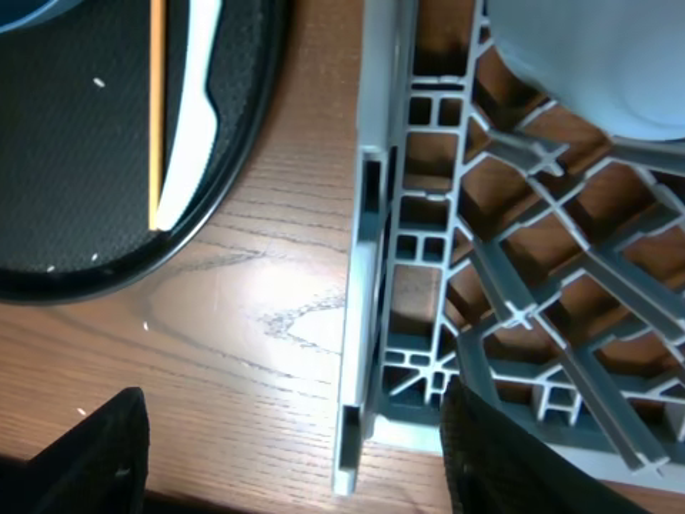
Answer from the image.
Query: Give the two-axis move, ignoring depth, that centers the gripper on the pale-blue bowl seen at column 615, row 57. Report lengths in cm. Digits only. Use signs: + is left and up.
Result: [-9.1, 6.8]
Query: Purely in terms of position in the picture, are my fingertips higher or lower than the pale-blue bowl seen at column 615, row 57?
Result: lower
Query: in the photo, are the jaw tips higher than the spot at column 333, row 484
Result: yes
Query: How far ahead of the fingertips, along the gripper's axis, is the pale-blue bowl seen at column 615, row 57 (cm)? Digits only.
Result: 7.1
